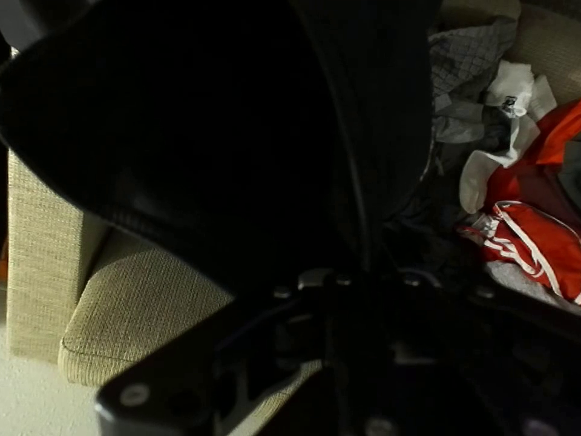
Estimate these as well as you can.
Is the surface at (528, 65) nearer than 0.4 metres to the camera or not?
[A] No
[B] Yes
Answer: A
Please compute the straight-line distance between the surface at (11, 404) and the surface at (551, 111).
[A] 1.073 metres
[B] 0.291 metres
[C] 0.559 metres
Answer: A
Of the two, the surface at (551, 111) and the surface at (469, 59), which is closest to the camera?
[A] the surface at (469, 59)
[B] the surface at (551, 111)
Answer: A
